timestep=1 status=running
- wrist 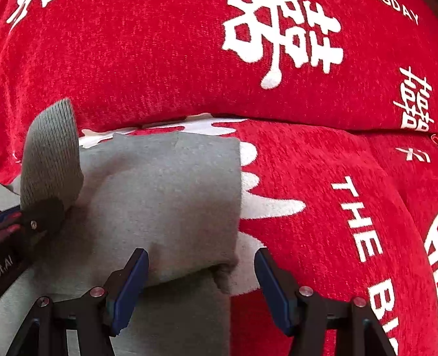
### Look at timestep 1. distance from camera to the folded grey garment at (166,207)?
That's 15.6 cm.

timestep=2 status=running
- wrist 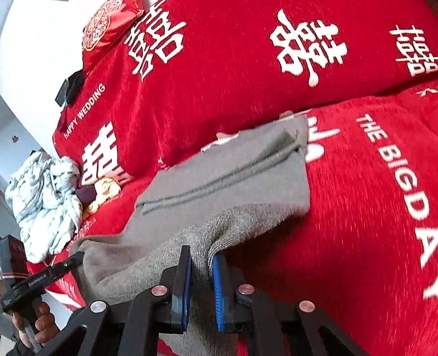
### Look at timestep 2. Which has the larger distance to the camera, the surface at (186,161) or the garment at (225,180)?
Looks like the surface at (186,161).

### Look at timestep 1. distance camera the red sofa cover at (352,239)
I'd estimate 14.6 cm.

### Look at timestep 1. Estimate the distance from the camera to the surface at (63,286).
About 10.5 cm from the camera.

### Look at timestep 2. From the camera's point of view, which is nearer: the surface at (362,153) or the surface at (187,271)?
Should be the surface at (187,271).

